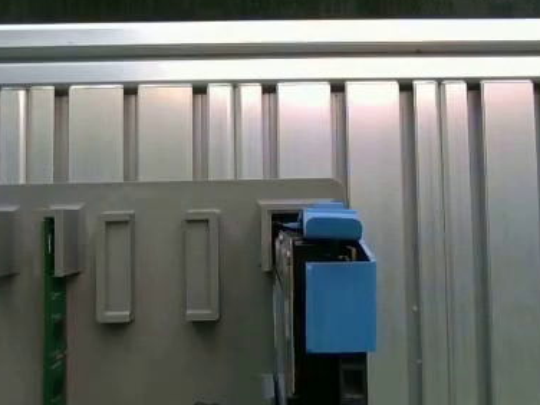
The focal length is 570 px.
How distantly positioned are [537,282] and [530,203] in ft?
0.152

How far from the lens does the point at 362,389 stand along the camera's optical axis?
0.171m

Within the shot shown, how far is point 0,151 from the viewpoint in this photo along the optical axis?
1.076ft

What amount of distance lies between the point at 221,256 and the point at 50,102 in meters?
0.133

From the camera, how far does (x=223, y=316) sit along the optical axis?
318 mm

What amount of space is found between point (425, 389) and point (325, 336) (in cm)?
18.9

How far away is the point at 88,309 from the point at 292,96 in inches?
6.54

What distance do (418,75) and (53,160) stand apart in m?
0.218

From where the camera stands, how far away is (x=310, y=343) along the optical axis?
166 millimetres

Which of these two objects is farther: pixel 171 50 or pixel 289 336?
pixel 171 50

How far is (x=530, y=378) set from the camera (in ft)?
1.073

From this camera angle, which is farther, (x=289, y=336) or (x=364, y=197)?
(x=364, y=197)

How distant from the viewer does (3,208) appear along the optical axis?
0.317 meters

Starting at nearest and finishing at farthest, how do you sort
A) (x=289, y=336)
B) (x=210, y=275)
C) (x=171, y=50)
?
(x=289, y=336), (x=210, y=275), (x=171, y=50)

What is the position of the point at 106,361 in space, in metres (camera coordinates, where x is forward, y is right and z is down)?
(0.318, -0.090, 0.088)

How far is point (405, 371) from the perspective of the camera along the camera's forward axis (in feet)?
1.070

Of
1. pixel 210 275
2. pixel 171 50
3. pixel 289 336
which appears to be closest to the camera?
pixel 289 336

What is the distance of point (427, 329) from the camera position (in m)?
0.327

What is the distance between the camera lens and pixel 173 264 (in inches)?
12.54

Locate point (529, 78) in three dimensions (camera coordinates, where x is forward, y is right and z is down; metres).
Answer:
(0.331, 0.155, -0.074)

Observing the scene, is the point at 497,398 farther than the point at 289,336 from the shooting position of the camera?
Yes

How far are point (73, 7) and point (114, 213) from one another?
1015mm

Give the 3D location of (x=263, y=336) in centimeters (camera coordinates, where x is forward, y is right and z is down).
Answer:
(31.9, -0.3, 7.5)
